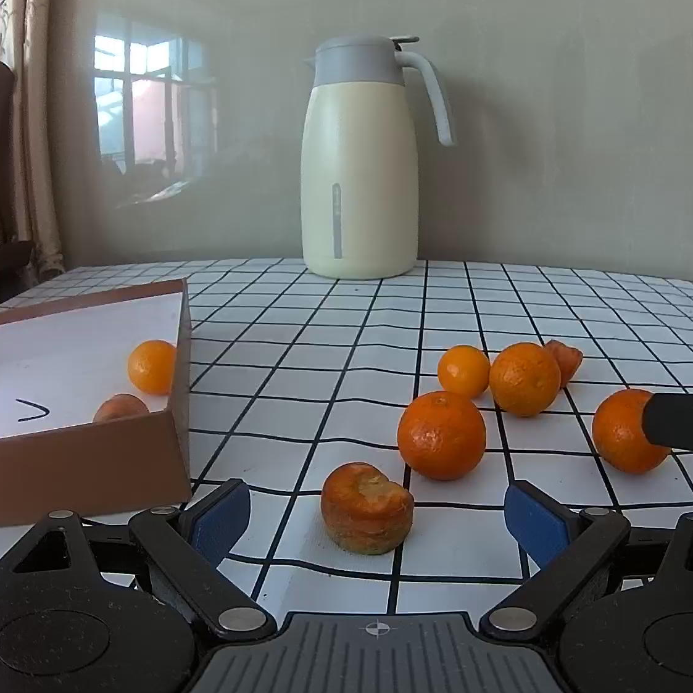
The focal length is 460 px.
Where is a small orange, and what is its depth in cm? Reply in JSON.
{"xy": [441, 437], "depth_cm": 18.8}
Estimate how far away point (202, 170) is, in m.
0.59
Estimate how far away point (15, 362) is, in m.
0.30
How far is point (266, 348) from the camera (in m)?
0.33
